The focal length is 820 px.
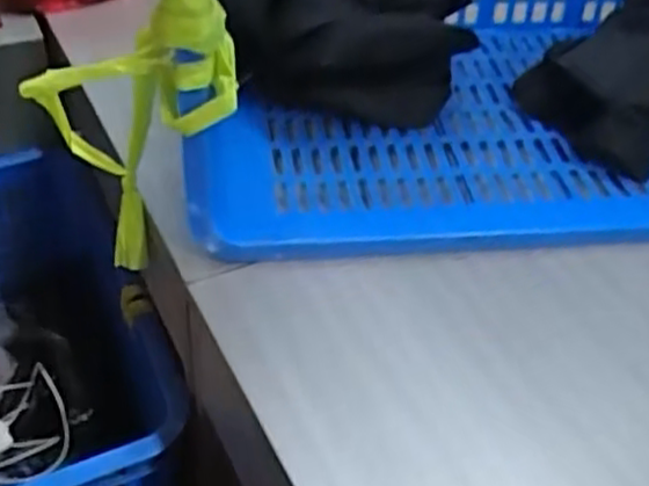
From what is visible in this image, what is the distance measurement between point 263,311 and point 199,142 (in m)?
0.206

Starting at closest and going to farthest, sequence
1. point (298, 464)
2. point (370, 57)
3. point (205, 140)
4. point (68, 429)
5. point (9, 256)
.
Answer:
point (298, 464)
point (370, 57)
point (205, 140)
point (68, 429)
point (9, 256)

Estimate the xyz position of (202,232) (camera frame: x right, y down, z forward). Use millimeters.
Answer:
(-86, -8, 577)

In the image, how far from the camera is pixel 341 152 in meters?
0.685

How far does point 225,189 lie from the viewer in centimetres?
77.3

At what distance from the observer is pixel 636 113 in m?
0.639

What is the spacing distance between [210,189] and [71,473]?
0.901 ft

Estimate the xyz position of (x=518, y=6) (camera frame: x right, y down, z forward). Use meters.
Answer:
(0.198, -0.241, 0.822)

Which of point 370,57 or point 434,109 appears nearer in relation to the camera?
point 370,57

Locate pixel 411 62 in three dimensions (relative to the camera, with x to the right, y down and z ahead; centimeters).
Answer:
(7.3, -15.2, 67.9)

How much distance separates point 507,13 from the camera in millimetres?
828

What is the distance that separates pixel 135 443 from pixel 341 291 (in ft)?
0.676

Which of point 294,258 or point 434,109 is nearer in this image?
point 294,258

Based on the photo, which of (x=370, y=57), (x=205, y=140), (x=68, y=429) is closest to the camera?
(x=370, y=57)

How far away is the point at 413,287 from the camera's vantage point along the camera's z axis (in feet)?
1.904

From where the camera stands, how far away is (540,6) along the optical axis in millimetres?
820

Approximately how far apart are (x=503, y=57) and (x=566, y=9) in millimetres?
90

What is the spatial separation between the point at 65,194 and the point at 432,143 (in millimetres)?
408

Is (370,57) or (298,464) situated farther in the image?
(370,57)

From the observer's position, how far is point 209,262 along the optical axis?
1.948 ft

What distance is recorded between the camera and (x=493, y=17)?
0.831 m

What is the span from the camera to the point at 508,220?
0.625 meters

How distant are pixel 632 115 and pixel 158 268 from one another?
40.7 centimetres
